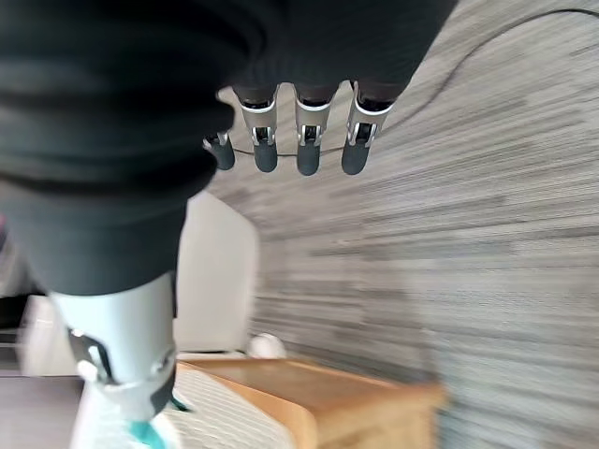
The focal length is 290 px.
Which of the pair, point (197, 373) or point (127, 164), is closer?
point (127, 164)

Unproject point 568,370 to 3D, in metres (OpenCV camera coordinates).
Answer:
(0.462, 0.216, 0.471)

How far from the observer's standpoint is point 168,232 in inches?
2.75

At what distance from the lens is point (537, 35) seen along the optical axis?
0.621 m

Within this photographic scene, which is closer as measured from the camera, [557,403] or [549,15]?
[557,403]

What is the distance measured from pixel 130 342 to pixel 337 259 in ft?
2.650

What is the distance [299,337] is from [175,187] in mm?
892

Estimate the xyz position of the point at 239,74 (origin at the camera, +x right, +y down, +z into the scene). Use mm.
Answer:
(-11, -39, 69)

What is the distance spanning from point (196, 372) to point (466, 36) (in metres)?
0.976

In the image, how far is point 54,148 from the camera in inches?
1.91

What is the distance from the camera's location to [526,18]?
0.644 metres

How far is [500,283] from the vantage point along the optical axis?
1.860 feet

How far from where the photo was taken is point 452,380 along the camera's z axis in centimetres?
58.3

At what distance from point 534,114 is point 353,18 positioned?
2.467 feet

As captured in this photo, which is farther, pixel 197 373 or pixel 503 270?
pixel 503 270

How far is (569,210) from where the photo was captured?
0.519m

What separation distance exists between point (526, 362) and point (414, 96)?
2.213 ft

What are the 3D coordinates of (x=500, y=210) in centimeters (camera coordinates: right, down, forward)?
(43.6, -5.8, 59.8)

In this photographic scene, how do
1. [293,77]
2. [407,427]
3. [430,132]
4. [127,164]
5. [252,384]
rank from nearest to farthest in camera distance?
[127,164]
[293,77]
[252,384]
[407,427]
[430,132]

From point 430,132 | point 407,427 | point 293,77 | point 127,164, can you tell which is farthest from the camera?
point 430,132

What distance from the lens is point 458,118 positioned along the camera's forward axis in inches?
27.70

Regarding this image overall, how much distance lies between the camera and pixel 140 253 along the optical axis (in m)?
0.064

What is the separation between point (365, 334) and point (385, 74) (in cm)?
73.8
